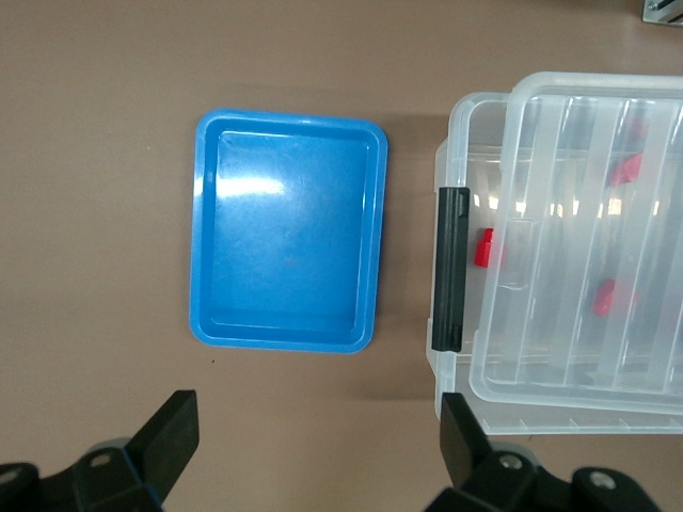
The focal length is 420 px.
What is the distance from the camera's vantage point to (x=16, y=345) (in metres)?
0.605

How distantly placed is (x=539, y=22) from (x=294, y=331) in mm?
575

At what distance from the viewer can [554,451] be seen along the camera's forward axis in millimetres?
670

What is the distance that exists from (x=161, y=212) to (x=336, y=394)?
37.6 centimetres

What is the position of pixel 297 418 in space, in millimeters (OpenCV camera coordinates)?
(-74, 245, 640)

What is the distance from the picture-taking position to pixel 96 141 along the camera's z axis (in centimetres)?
57.9

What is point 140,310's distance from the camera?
23.98 inches

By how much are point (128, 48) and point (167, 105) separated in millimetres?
90

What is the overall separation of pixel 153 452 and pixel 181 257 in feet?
1.716

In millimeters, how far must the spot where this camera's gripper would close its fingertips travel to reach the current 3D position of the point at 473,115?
391

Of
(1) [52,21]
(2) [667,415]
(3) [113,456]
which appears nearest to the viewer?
(3) [113,456]

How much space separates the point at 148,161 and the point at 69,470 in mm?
562

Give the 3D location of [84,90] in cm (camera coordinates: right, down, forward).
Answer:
(-36.2, -23.8, 57.1)

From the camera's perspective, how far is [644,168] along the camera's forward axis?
423 millimetres

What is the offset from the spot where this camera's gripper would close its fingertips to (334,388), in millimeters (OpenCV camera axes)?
(-6, 136, 473)

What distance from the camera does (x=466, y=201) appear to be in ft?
1.415

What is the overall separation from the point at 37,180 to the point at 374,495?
69.3 centimetres

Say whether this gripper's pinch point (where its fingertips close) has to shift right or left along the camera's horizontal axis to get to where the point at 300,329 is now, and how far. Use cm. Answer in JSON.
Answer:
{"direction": "left", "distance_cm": 5.6}

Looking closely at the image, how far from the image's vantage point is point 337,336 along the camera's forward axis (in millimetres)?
615

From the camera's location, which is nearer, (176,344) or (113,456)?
(113,456)

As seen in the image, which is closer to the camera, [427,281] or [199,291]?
[199,291]

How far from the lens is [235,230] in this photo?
0.602m

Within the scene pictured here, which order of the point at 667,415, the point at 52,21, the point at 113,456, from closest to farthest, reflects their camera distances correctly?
1. the point at 113,456
2. the point at 667,415
3. the point at 52,21

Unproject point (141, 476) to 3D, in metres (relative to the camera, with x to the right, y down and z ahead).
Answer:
(-0.056, 0.059, 0.112)

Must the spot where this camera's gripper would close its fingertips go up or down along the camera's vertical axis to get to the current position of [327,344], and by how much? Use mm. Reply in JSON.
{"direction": "down", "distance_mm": 59}

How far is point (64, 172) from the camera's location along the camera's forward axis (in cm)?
58.2

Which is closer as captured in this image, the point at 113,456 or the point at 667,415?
the point at 113,456
